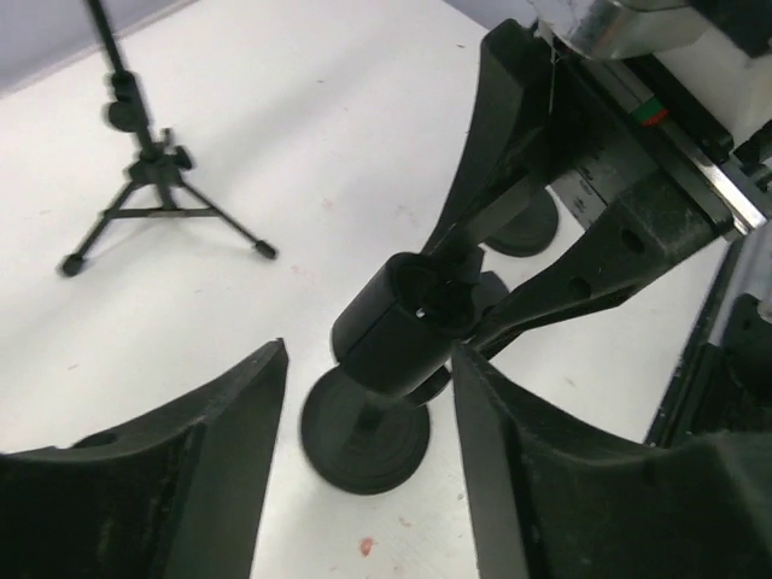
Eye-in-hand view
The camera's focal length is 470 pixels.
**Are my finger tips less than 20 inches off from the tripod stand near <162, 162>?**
Yes

